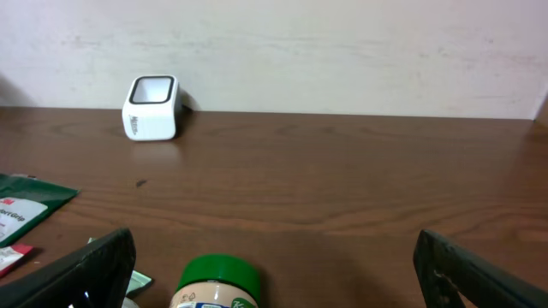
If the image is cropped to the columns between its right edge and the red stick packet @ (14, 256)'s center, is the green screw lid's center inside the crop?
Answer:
Yes.
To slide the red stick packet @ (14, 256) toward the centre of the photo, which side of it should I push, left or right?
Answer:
Left.
